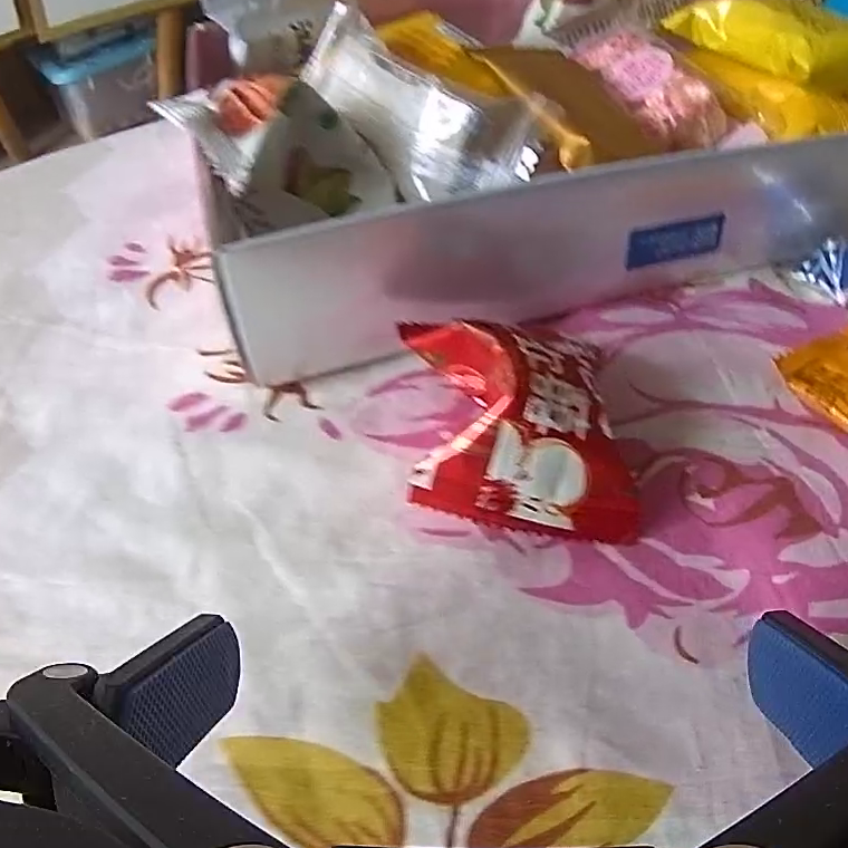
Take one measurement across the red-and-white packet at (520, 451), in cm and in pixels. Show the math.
Real span ≈ 4.5 cm
Edge pixels: (514, 329), (525, 530)
Span in the image = √((525 − 514)² + (530 − 329)²) = 201 px
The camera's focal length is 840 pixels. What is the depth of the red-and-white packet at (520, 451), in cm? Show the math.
Distance = focal length × real span / span in the image = 840 × 4.5 / 201 = 18.8 cm
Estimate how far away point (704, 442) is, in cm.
20.2
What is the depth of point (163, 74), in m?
1.007
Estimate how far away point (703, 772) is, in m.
0.147
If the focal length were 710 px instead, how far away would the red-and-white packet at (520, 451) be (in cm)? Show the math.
Distance = focal length × real span / span in the image = 710 × 4.5 / 201 = 15.9 cm
